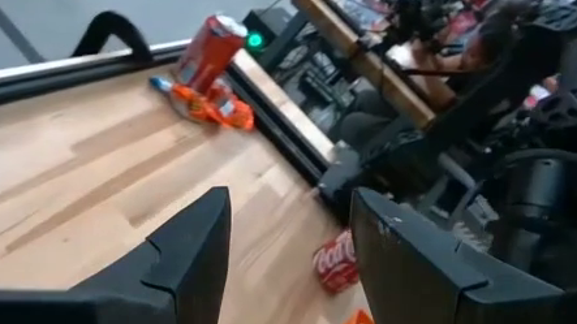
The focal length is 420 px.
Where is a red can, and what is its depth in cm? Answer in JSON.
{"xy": [218, 42], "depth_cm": 60.8}
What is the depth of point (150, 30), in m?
2.433
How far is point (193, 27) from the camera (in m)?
2.807
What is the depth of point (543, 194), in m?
0.327
